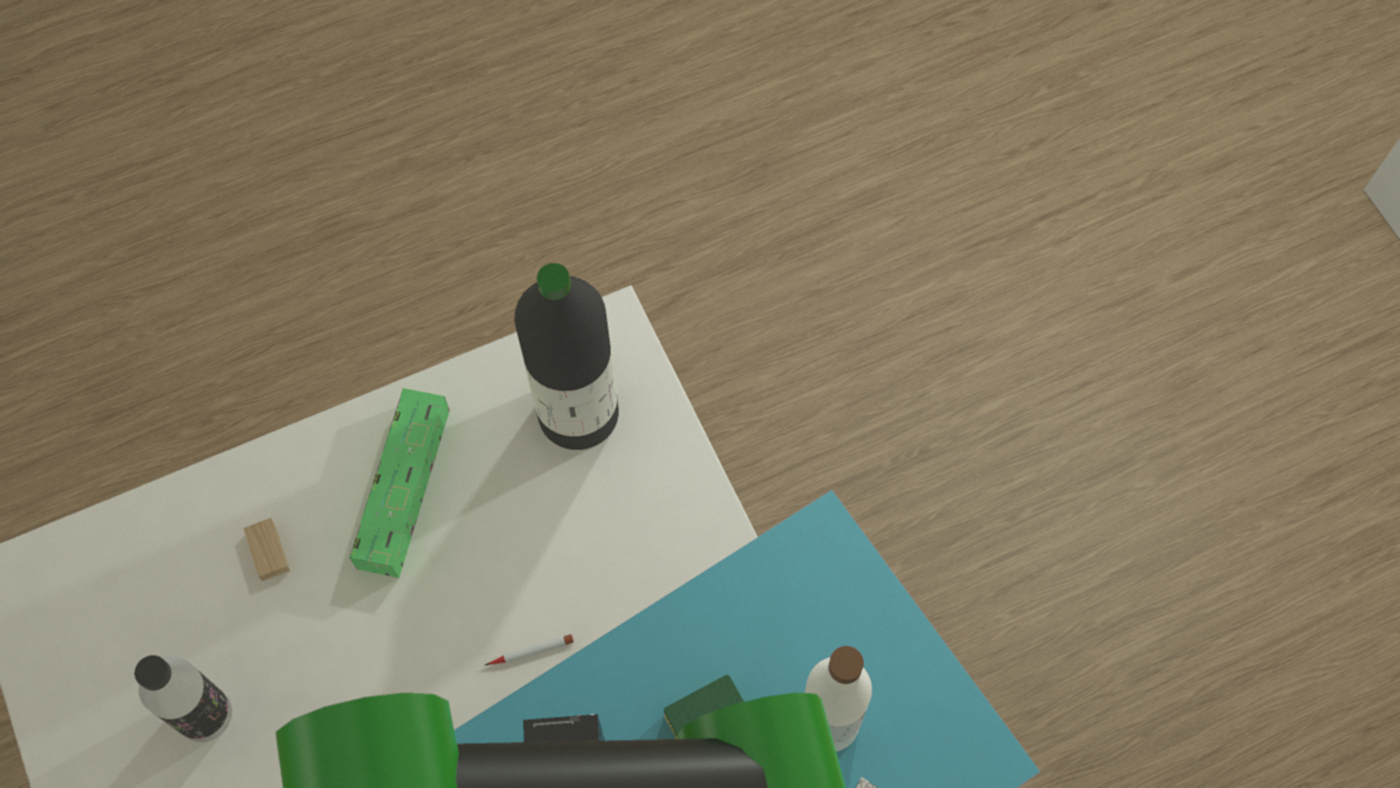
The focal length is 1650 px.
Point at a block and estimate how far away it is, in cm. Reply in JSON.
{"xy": [266, 549], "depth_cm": 170.3}
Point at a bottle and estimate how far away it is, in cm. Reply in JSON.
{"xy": [568, 358], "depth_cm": 155.4}
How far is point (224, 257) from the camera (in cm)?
261.6
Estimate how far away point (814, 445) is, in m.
2.48
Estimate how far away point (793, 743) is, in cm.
97.0
